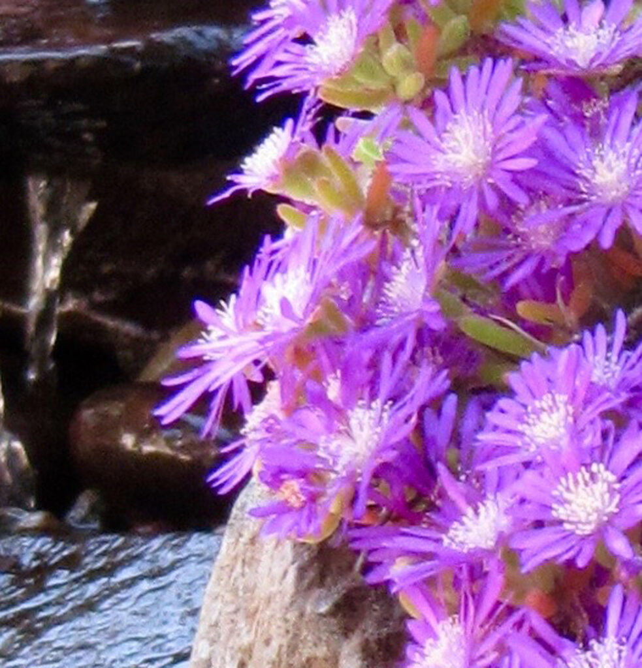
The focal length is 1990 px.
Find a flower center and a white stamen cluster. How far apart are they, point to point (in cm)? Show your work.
Flower center: pixel (467, 147), depth ~ 50.6 cm
White stamen cluster: pixel (403, 287), depth ~ 51.6 cm
Offset in the image plane ~ 3.9 cm
Depth offset = 51.6 - 50.6 = 1.0 cm
Total distance = sqrt(offset in the image plane**2 + depth offset**2) = sqrt(3.9**2 + 1.0**2) = 4.0 cm
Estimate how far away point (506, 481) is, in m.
0.477
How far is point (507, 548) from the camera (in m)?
0.472
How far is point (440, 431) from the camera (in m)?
0.500
